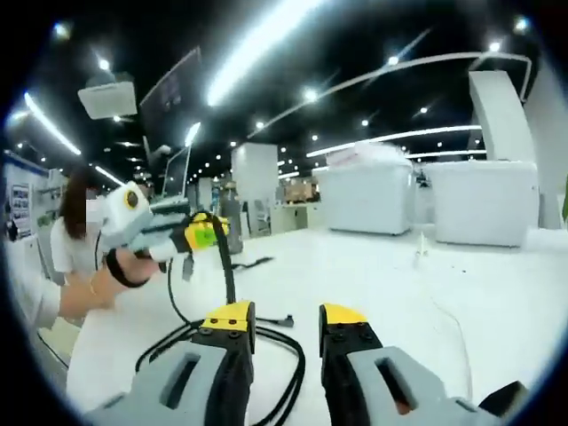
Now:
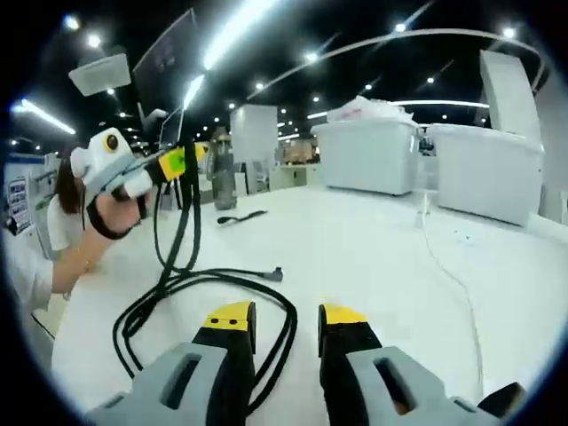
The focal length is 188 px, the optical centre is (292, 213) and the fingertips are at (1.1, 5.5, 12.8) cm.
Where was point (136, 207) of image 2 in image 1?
[156, 265]
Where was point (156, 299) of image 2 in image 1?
[173, 342]
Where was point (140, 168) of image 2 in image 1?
[164, 233]
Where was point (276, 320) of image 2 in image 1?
[288, 366]
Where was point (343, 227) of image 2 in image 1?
[346, 273]
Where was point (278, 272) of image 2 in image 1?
[289, 319]
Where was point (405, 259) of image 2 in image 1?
[402, 301]
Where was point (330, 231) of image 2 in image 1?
[334, 277]
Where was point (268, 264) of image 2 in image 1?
[279, 312]
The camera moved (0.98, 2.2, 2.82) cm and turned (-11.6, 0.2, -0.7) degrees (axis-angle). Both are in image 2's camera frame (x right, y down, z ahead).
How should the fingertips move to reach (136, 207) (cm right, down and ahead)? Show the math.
In image 1: (156, 265)
Lens distortion: too large to triangulate
Estimated depth ≈ 16.6 cm
Right of the camera ≈ -18.6 cm
Down from the camera ≈ -0.7 cm
From the fingertips = (right, down, depth) − fingertips = (-18.6, -0.7, 16.6) − (1.1, 5.5, 12.8) = (-19.7, -6.2, 3.8) cm
If I closed now, would that point be between the fingertips? no
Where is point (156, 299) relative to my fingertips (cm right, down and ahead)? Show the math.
In image 1: (173, 342)
Lens distortion: too large to triangulate
Estimated depth ≈ 14.9 cm
Right of the camera ≈ -14.9 cm
Down from the camera ≈ 9.4 cm
From the fingertips = (right, down, depth) − fingertips = (-14.9, 9.4, 14.9) − (1.1, 5.5, 12.8) = (-16.0, 3.9, 2.1) cm
If I closed now, would that point be between the fingertips? no
